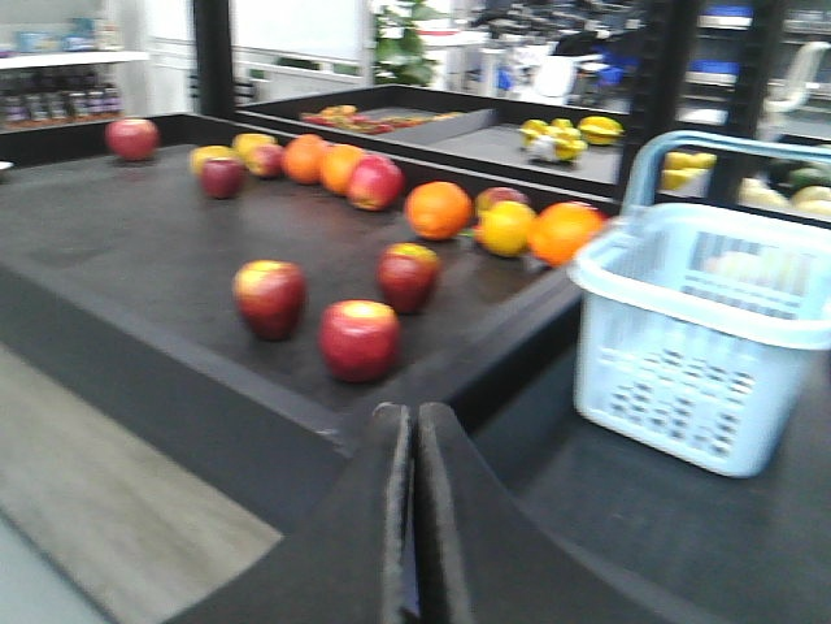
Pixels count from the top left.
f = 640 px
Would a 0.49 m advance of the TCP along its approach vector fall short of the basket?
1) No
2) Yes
1
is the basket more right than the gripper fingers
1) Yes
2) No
1
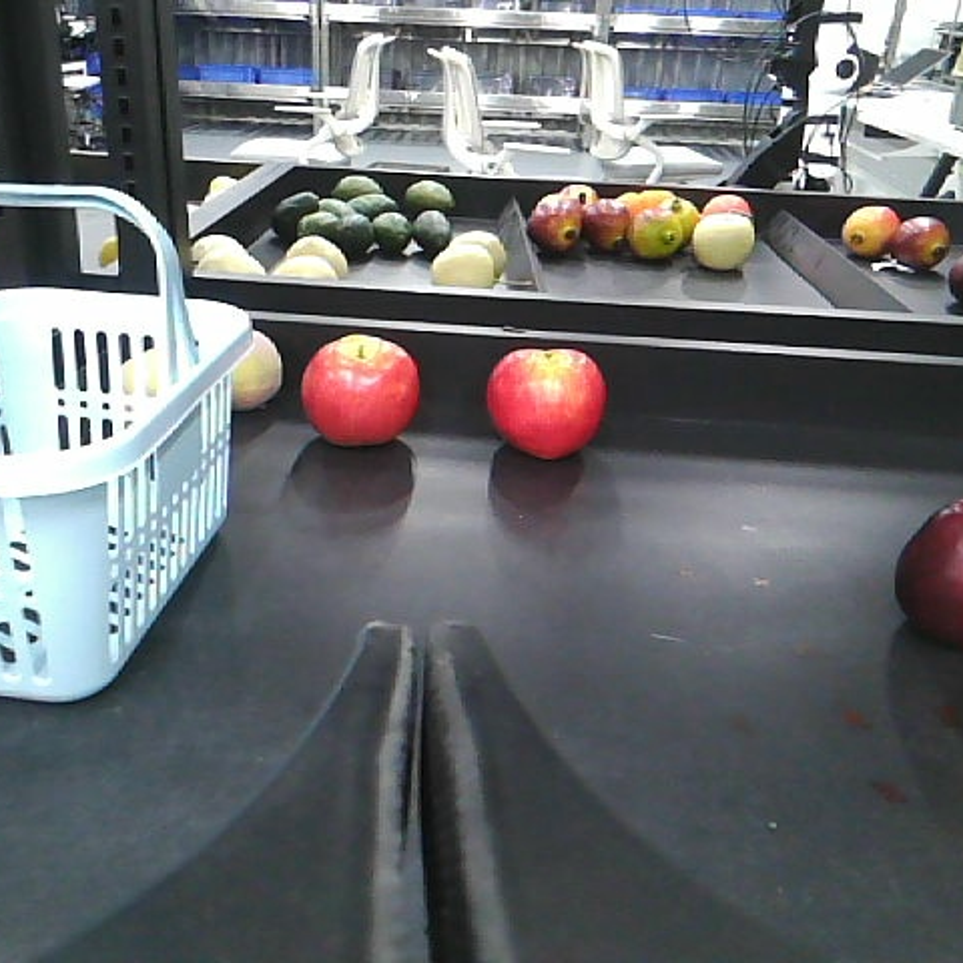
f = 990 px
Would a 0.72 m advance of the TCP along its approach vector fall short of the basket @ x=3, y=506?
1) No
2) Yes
1
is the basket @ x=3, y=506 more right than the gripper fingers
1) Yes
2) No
2
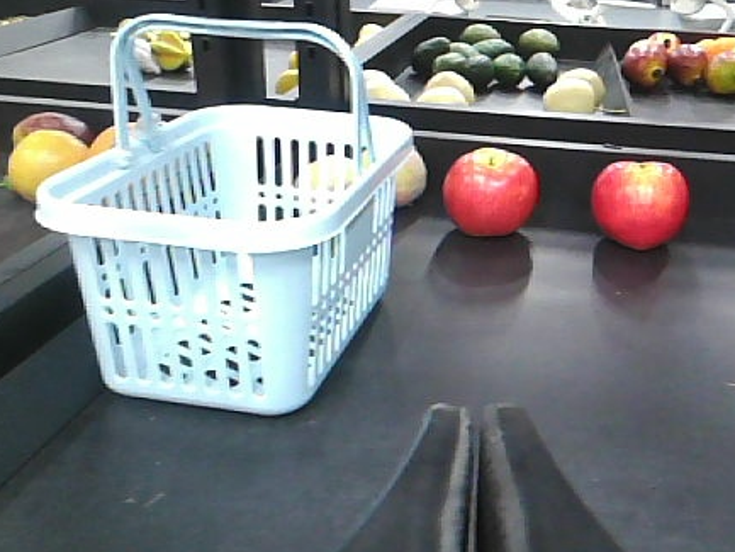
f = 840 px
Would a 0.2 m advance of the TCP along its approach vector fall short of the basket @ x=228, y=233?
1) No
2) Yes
2
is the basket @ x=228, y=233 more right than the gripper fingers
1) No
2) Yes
1
